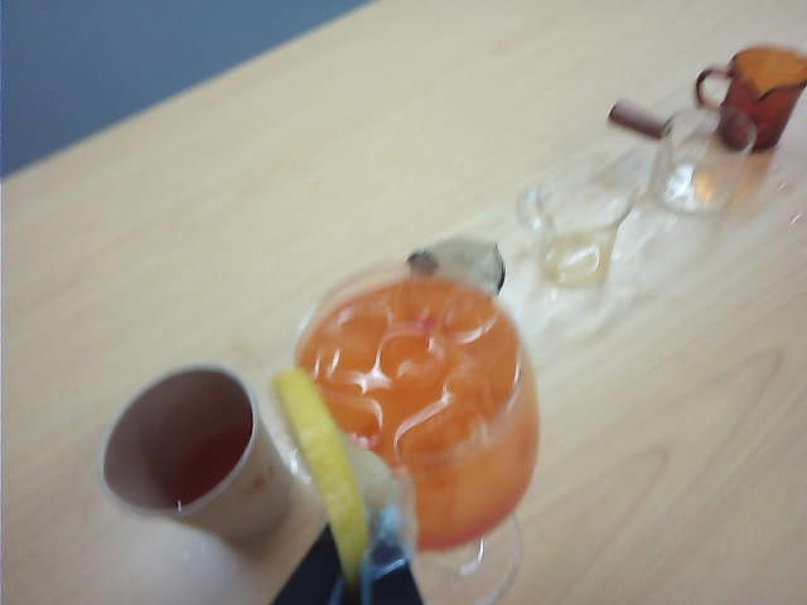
Q: Quick one: depth of the cup at (x=189, y=456) (metres)?
A: 0.323 m
Q: Any idea how wide the cup at (x=189, y=456) is (metres)?
A: 0.096 m
